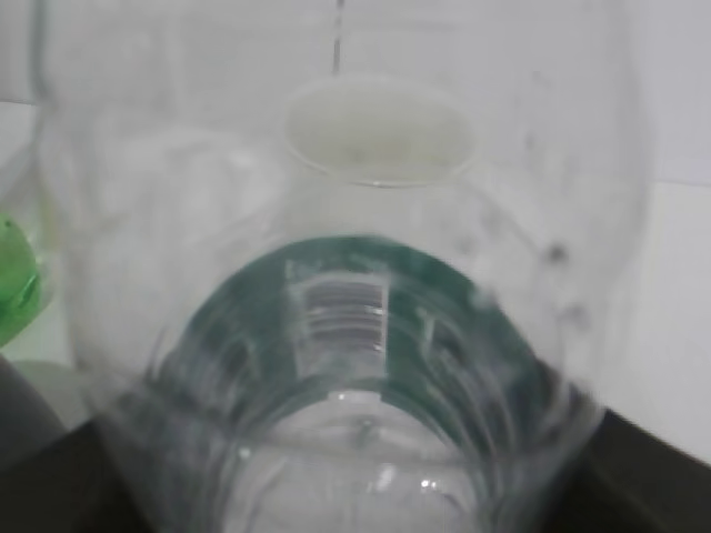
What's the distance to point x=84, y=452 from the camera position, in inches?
Approximately 2.9 in.

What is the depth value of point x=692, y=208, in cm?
Depth: 32.8 cm.

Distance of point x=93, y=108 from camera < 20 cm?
Nope.

